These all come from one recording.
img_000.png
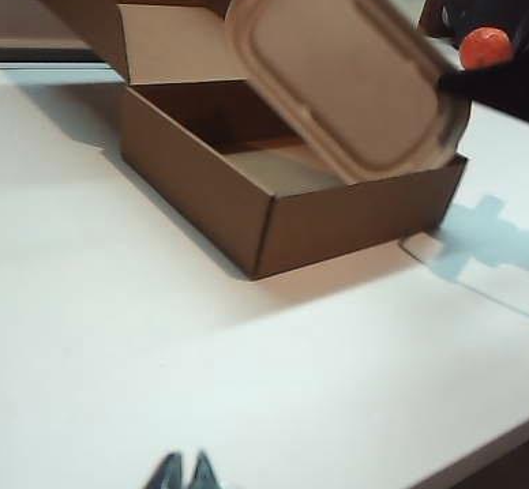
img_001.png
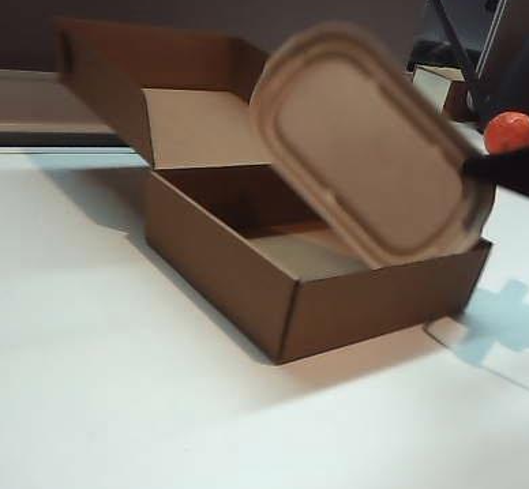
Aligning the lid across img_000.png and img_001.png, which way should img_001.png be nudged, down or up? up
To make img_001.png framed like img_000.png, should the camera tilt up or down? down
